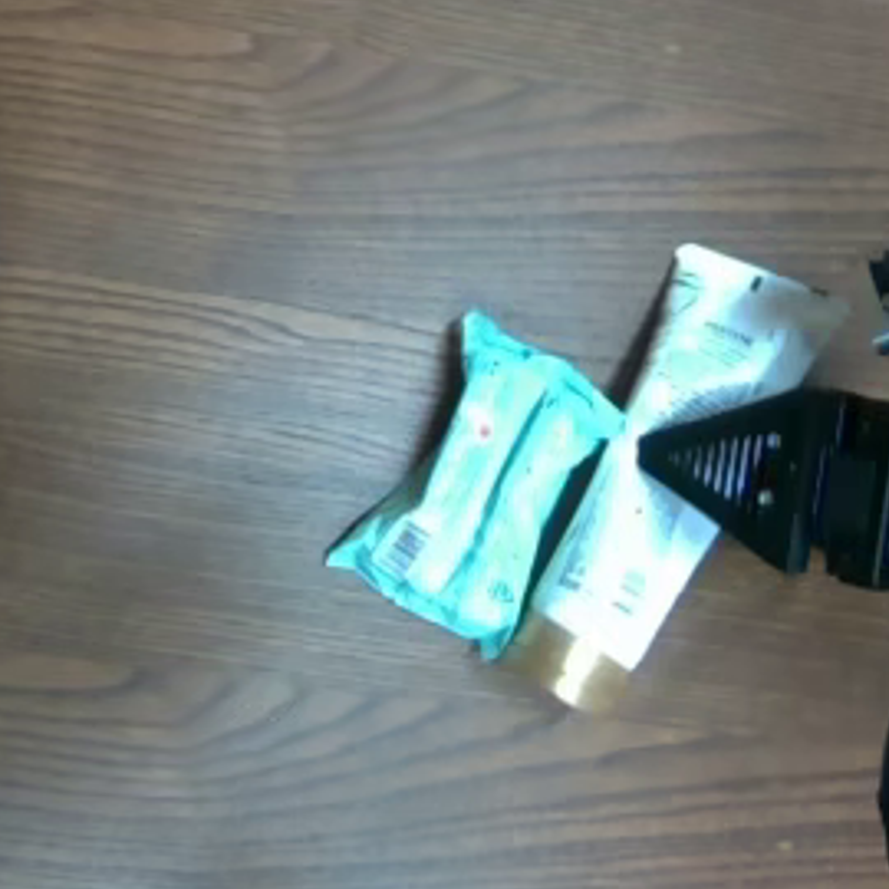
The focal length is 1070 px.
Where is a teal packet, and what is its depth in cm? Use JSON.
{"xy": [446, 541], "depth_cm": 44.2}
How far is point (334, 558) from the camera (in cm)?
46.0
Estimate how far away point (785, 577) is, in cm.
48.3
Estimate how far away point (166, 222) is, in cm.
47.6
